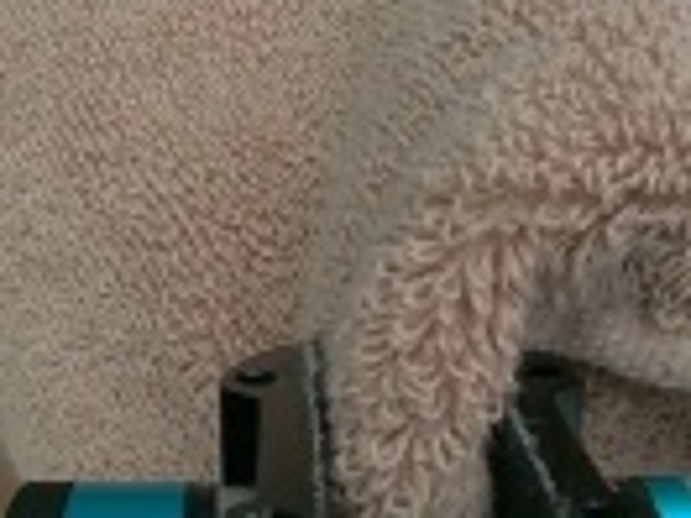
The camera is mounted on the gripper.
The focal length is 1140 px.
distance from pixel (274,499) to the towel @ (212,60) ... 0.106 m
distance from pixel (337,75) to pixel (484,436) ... 0.082 m
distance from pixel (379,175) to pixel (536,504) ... 0.055 m
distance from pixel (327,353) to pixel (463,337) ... 0.015 m
